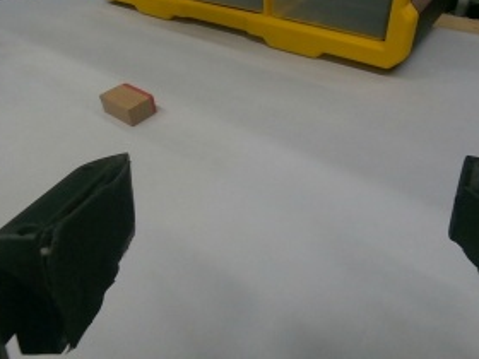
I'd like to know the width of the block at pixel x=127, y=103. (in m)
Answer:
0.032 m
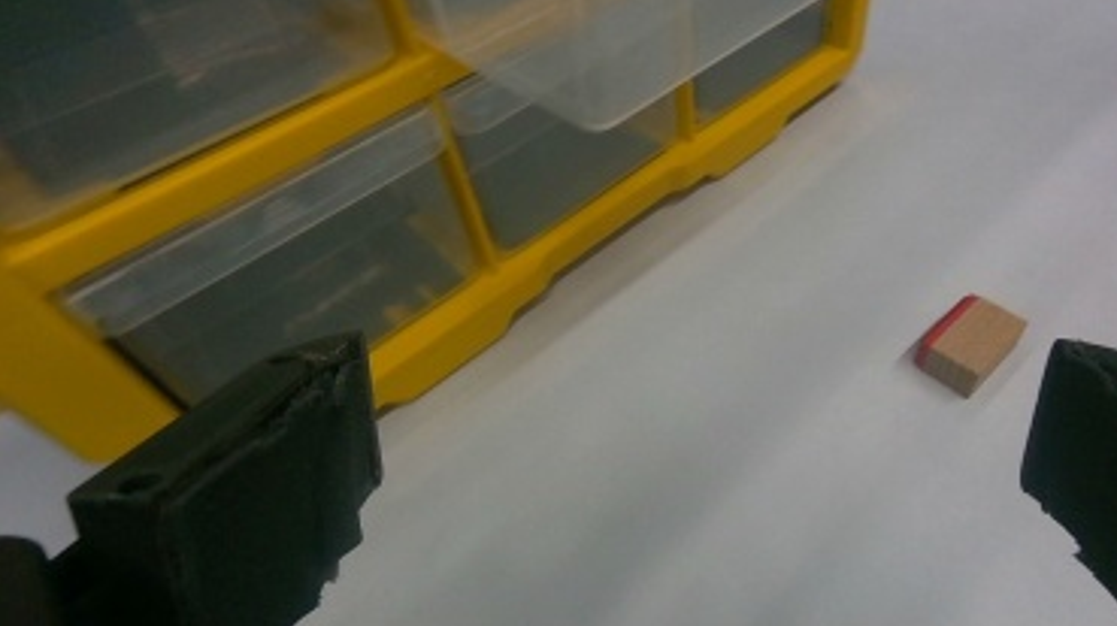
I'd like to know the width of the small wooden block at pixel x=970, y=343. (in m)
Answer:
0.026 m
